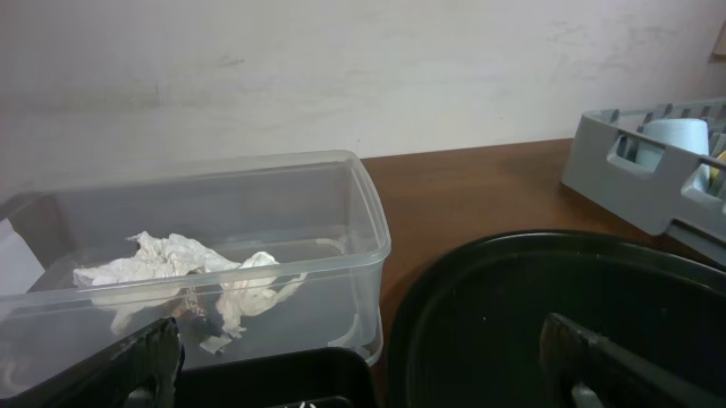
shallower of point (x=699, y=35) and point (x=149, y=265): Point (x=149, y=265).
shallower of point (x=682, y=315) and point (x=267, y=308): Point (x=267, y=308).
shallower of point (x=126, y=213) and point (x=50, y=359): Point (x=50, y=359).
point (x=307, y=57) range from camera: 54.9 centimetres.
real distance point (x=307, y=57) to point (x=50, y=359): 46.4 centimetres.
